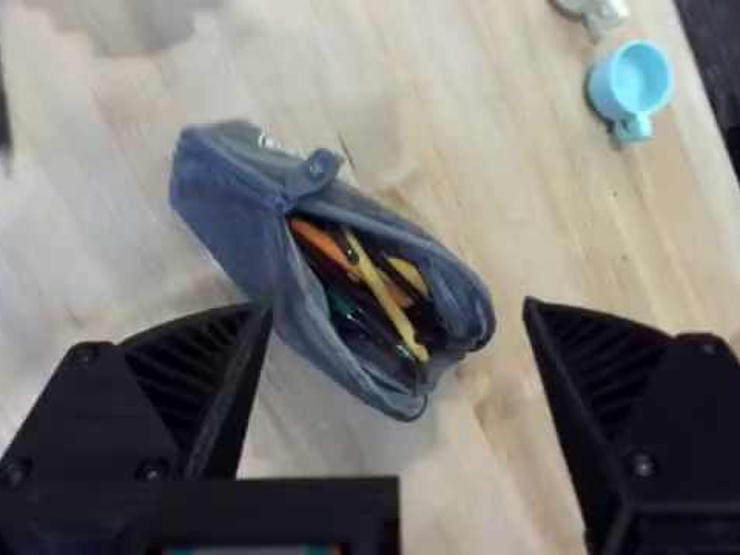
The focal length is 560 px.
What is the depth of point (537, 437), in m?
0.458
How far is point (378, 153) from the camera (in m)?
0.414
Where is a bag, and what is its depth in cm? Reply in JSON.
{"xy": [241, 182], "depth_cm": 30.7}
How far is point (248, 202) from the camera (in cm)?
31.1
